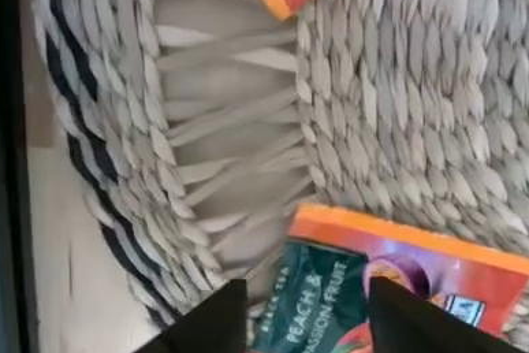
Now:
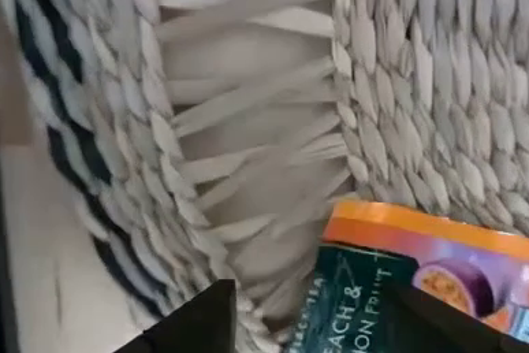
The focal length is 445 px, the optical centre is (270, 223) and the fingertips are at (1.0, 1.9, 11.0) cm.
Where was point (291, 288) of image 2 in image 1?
[261, 272]
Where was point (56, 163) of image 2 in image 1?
[74, 163]
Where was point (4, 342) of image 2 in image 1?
[26, 314]
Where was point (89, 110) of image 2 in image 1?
[102, 122]
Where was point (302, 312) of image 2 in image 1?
[272, 295]
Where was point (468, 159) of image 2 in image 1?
[406, 171]
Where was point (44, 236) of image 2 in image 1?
[60, 220]
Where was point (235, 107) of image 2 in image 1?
[218, 124]
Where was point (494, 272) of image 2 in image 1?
[430, 266]
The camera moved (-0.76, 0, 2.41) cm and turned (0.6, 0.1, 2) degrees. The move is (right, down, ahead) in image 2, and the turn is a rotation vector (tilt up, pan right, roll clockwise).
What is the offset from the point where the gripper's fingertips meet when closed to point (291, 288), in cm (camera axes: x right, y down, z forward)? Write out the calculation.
Same point in image 1: (261, 272)
Lens distortion: small
Without the rotation = (261, 272) rotated by (-0.6, -0.1, -2) degrees = (262, 277)
Disparity in x = 262 − 291 = -29 px
Pixels from centre = 262 − 270 = -8 px
Depth = (focal length × move right − pixels from centre × move ahead) ÷ disparity = (445 × (-0.76) − (-8) × 2.41) ÷ (-29) = (-338.2 − (-19.28)) ÷ (-29) = -318.92 ÷ (-29) = 11.0 cm
Right of the camera = (x − centre x) × depth ÷ focal length = (291 − 270) × 11.0 ÷ 445 = 0.5 cm
Down from the camera = (y − centre y) × depth ÷ focal length = (288 − 223) × 11.0 ÷ 445 = 1.6 cm
Offset = (right, down, depth) − fingertips = (0.5, 1.6, 11.0) − (1.0, 1.9, 11.0) = (-0.5, -0.3, 0.0) cm
Between the fingers? yes
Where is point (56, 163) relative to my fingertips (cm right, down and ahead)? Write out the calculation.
Same point in image 1: (74, 163)
Lens distortion: small
Without the rotation = (74, 163) rotated by (-0.6, -0.1, -2) degrees = (71, 175)
Disparity in x = 71 − 56 = 15 px
Pixels from centre = 71 − 270 = -199 px
Depth = (focal length × move right − pixels from centre × move ahead) ÷ disparity = (445 × (-0.76) − (-199) × 2.41) ÷ 15 = (-338.2 − (-479.59)) ÷ 15 = 141.39 ÷ 15 = 9.4 cm
Right of the camera = (x − centre x) × depth ÷ focal length = (56 − 270) × 9.4 ÷ 445 = -4.5 cm
Down from the camera = (y − centre y) × depth ÷ focal length = (163 − 223) × 9.4 ÷ 445 = -1.3 cm
Offset = (right, down, depth) − fingertips = (-4.5, -1.3, 9.4) − (1.0, 1.9, 11.0) = (-5.5, -3.2, -1.6) cm
Between the fingers? no
